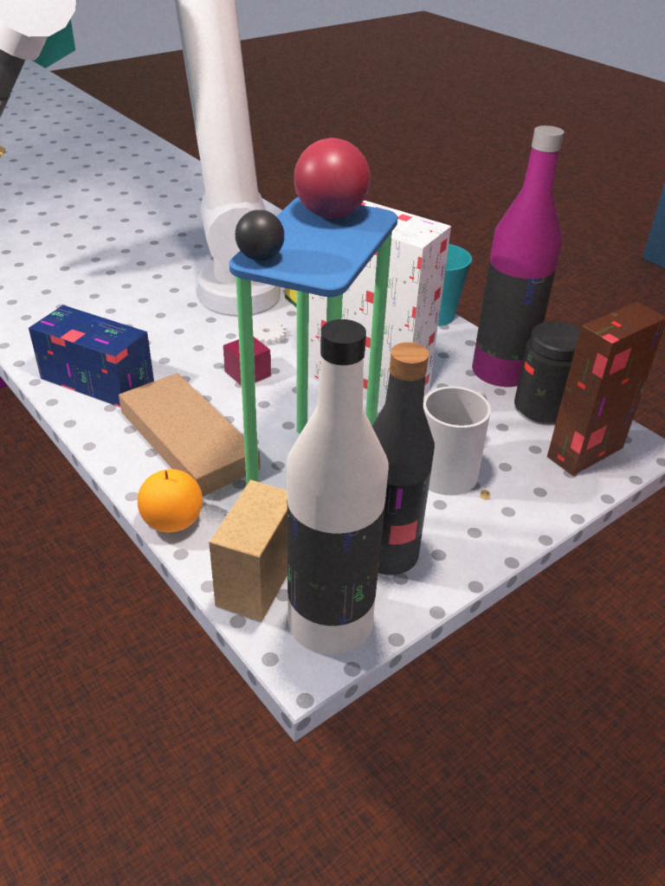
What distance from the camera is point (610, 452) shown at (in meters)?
0.906

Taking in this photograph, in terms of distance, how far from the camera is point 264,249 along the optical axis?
63.7cm

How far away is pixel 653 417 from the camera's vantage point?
238.2 cm

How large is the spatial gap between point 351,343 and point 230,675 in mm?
1287

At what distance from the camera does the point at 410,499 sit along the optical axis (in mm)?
705

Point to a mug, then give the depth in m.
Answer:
[456, 440], 0.804 m

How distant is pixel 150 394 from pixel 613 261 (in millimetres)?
2645

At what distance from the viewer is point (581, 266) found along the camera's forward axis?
3098 mm

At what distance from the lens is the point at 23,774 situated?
58.73 inches

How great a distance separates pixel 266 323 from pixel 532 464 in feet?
1.338

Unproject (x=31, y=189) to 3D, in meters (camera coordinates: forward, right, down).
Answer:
(1.420, -0.527, -0.445)

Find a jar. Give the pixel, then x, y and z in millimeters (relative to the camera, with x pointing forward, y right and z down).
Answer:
[545, 370], at (903, 238, -80)

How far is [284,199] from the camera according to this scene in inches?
137.61

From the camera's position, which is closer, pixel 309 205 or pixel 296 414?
pixel 309 205

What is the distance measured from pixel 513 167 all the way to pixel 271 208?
280.1 centimetres

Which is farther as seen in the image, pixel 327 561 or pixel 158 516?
pixel 158 516

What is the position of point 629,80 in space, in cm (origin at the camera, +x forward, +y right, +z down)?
(501.3, 183.3, -224.0)

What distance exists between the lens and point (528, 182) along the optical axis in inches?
34.22

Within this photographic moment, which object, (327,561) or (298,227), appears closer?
(327,561)
